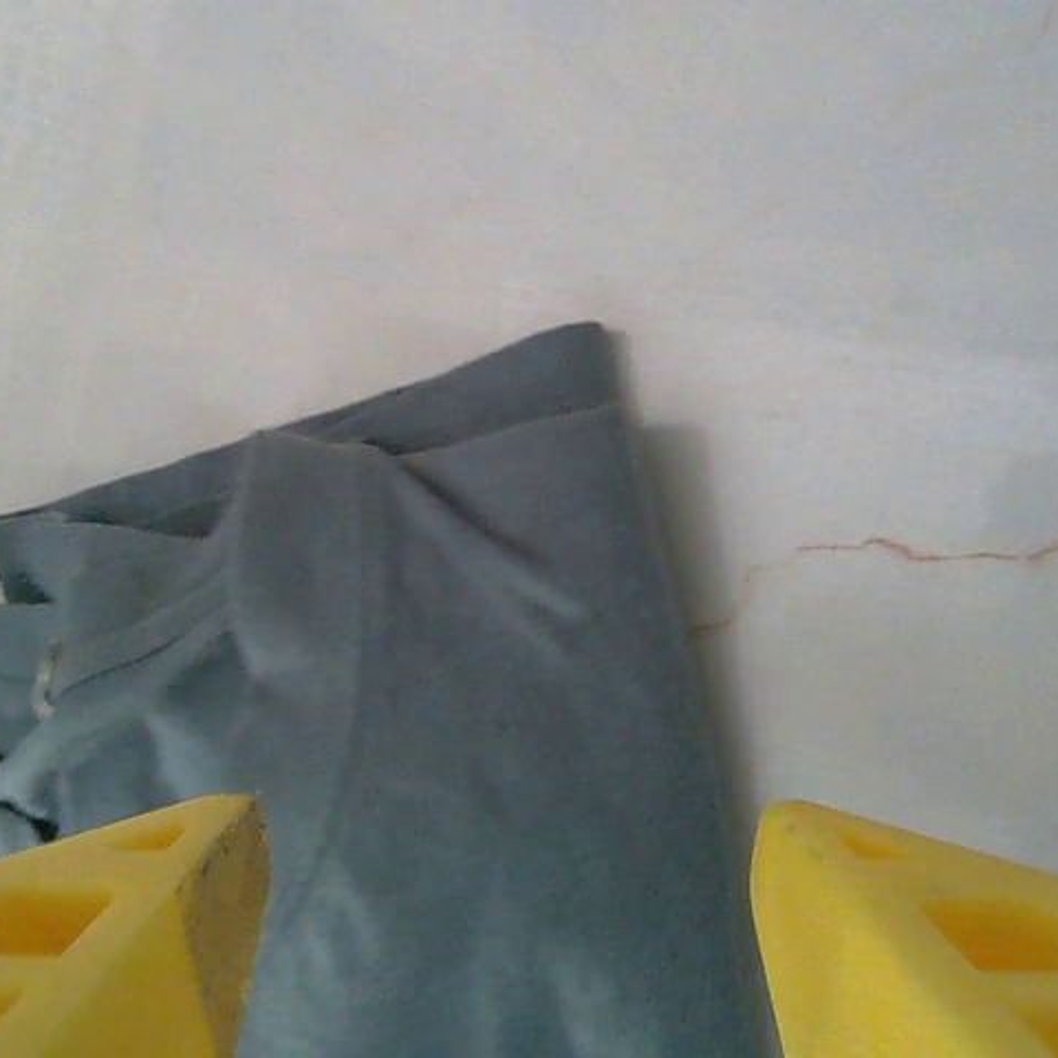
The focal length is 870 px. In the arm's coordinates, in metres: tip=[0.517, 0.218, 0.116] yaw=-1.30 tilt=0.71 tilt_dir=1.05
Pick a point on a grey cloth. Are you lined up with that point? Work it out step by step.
Grey cloth: pixel (386, 616)
Going straight down, the gripper lands at: (748, 703)
Error right in the image ≈ -0.067 m
Error up in the image ≈ 0.017 m
Image right, in the arm's axes = (cos(yaw), sin(yaw)) = (cos(-1.30), sin(-1.30)) = (0.267, -0.964)
Image up, in the arm's axes = (-sin(yaw), cos(yaw)) = (0.964, 0.267)
Move = error right × image right + error up × image up = -0.067 × (0.267, -0.964) + 0.017 × (0.964, 0.267) = (-0.002, 0.069) m
Goal = tip + move = (0.517, 0.218) + (-0.002, 0.069) = (0.515, 0.287) m
Length of the move = √((-0.002)² + 0.069²) = 0.069 m
Lined up (within 0.02 m)? 0.069 ≥ 0.02, so no
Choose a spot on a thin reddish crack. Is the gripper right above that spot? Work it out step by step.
Thin reddish crack: pixel (887, 545)
Going straight down, the gripper lands at: (748, 703)
Error right in the image ≈ 0.026 m
Error up in the image ≈ 0.032 m
Image right, in the arm's axes = (cos(yaw), sin(yaw)) = (cos(-1.30), sin(-1.30)) = (0.267, -0.964)
Image up, in the arm's axes = (-sin(yaw), cos(yaw)) = (0.964, 0.267)
Move = error right × image right + error up × image up = 0.026 × (0.267, -0.964) + 0.032 × (0.964, 0.267) = (0.038, -0.017) m
Goal = tip + move = (0.517, 0.218) + (0.038, -0.017) = (0.555, 0.201) m
Length of the move = √(0.038² + (-0.017)²) = 0.042 m
Lined up (within 0.02 m)? 0.042 ≥ 0.02, so no
